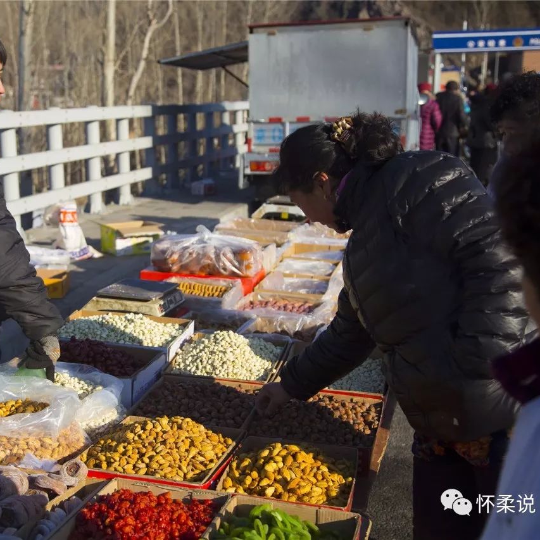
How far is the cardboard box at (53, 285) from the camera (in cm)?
630.9
